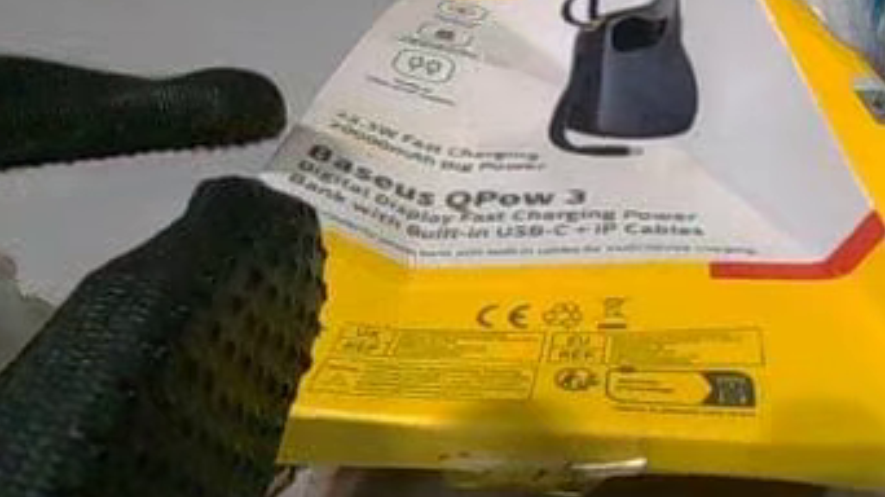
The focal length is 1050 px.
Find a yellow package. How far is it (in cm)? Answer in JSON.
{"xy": [614, 195], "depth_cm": 18.7}
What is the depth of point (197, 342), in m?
0.07
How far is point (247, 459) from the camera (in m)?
0.08
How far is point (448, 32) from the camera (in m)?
0.25
